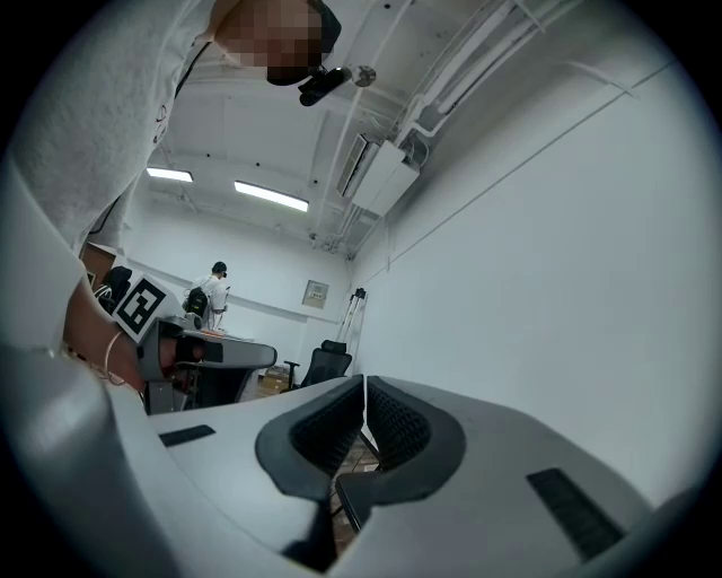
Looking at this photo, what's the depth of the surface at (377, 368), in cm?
172.7 cm
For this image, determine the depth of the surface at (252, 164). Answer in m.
2.250 m
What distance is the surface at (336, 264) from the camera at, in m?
3.874 m
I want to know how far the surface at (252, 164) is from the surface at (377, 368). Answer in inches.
145.2 in
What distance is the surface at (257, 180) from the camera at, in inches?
100.1 in
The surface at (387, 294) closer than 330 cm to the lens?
yes
